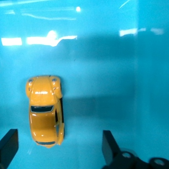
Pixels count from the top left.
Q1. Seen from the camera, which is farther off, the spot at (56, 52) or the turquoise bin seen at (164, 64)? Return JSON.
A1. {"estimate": "spot at (56, 52)"}

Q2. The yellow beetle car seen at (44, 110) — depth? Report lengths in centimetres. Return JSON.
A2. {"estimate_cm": 20}

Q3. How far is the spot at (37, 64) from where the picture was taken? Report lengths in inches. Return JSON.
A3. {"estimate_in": 8}

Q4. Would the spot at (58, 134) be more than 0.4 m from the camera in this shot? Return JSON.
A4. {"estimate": false}

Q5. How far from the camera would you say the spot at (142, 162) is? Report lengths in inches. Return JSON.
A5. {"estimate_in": 4}

